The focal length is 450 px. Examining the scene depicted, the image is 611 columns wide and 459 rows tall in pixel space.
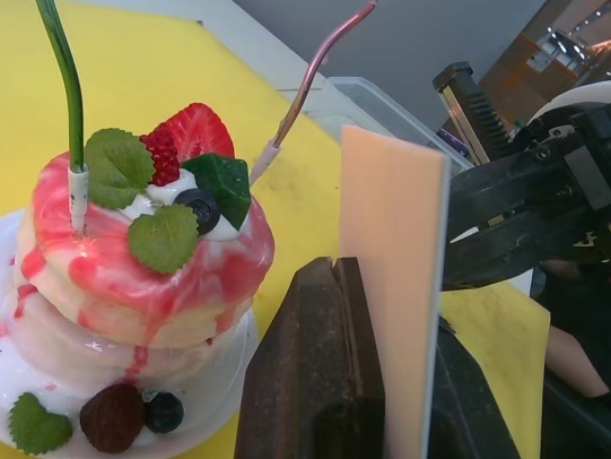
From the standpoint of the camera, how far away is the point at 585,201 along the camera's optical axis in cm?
13.3

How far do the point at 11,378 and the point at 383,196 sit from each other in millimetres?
122

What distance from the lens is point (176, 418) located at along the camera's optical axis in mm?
138

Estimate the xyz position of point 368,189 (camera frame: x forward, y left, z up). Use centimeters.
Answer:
(7.8, -1.1, 0.7)

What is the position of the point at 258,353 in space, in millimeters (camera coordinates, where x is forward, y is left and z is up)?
(67, 7, -18)

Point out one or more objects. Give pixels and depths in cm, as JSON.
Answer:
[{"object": "cake", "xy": [139, 268], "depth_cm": 11.4}]

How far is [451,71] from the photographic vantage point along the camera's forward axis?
163 mm

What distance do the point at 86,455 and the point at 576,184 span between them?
0.16 meters

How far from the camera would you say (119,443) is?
4.89 inches

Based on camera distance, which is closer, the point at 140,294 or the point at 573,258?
the point at 140,294

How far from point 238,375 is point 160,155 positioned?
0.09 m

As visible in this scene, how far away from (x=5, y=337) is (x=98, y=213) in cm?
5.3

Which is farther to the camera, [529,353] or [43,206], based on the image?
[529,353]

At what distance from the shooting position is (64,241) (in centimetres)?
11.2

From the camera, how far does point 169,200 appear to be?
0.12 metres

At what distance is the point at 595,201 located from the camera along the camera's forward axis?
0.13 metres

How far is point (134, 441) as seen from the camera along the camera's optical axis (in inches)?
5.19

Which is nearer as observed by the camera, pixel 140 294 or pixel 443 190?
pixel 443 190
